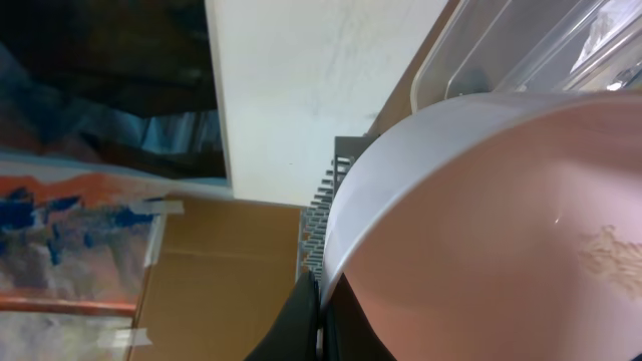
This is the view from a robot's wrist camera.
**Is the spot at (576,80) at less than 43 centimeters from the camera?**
Yep

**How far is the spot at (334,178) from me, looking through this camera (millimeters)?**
664

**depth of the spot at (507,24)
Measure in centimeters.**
26

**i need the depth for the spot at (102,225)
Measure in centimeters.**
115

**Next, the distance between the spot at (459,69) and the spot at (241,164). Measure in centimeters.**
80

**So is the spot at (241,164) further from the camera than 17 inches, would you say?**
Yep

